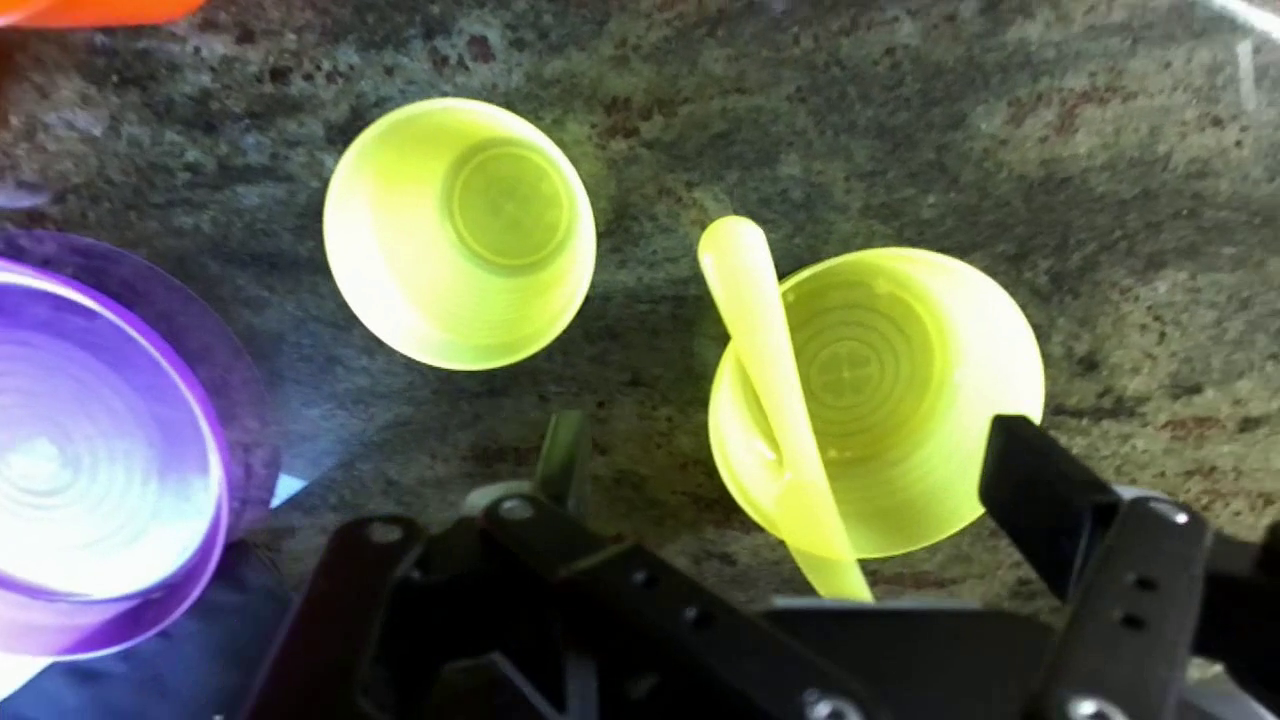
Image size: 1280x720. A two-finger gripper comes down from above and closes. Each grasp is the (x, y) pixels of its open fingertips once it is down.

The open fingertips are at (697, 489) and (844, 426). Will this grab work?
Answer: Yes

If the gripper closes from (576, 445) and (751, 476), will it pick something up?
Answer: No

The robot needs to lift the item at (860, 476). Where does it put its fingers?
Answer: [[665, 388], [847, 407]]

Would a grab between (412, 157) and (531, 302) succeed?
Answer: No

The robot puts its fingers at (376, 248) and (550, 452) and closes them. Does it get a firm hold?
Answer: No

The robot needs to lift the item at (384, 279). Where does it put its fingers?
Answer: [[386, 104], [558, 343]]

